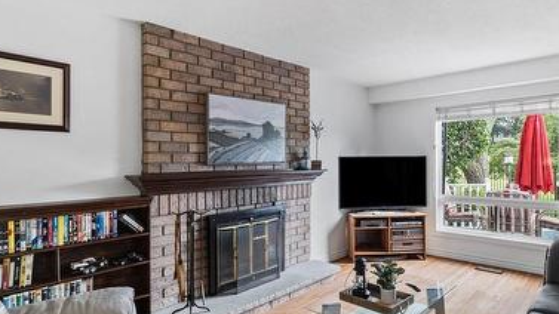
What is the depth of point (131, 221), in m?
2.578
